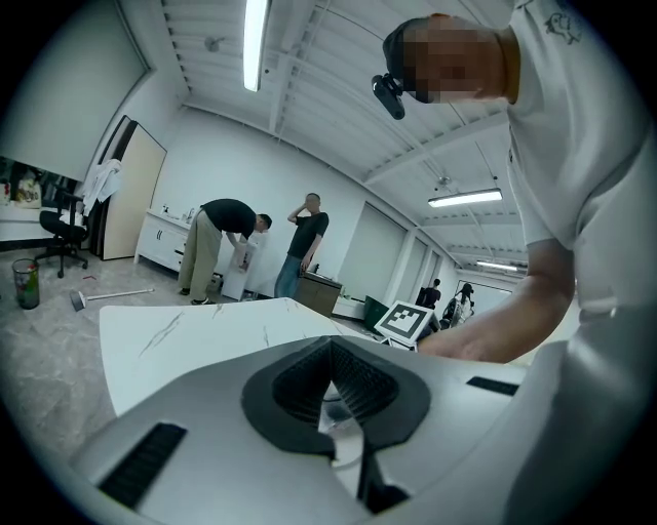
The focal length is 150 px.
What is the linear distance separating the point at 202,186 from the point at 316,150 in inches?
85.92

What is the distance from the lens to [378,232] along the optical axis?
3.750 meters

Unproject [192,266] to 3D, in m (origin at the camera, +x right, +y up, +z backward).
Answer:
(-1.628, -0.051, -1.490)

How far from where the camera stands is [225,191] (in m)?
2.272

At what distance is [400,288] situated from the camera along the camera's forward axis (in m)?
4.352

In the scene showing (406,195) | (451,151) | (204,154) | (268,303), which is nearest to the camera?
(268,303)

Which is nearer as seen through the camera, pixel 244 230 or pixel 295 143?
pixel 244 230

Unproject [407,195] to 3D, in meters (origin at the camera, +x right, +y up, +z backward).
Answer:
(1.764, 1.517, -3.149)

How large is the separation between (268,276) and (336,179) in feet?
7.832

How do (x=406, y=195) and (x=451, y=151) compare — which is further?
(x=406, y=195)

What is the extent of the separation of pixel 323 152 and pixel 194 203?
2.550m

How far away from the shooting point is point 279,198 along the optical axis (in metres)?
2.670

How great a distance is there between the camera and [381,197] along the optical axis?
3292 mm

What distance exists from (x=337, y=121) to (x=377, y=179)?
4.319 feet

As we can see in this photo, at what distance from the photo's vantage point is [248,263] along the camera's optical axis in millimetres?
2219

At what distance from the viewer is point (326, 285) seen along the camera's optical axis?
8.677 feet

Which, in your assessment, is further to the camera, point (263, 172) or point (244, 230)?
point (263, 172)

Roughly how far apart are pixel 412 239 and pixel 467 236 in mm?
1625

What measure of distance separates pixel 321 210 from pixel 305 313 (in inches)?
103.72

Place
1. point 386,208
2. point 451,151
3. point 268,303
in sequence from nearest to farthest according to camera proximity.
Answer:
point 268,303
point 451,151
point 386,208

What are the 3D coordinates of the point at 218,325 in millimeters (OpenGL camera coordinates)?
(-292, -168, -339)

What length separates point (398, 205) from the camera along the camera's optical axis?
348.4 centimetres

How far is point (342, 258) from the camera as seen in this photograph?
10.867 ft
